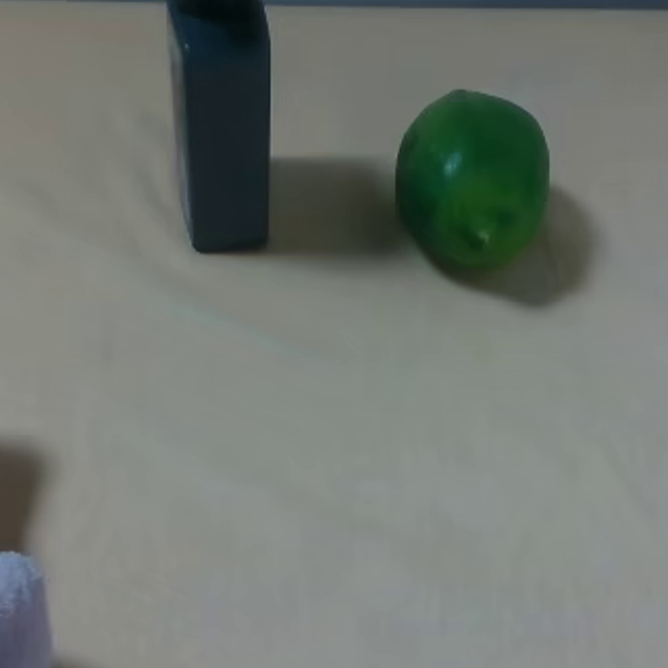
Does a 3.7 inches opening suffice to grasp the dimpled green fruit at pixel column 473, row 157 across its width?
yes
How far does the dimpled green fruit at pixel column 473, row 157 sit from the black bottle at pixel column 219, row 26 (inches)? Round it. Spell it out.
four inches
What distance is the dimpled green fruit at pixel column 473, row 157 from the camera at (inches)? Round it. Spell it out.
nineteen inches
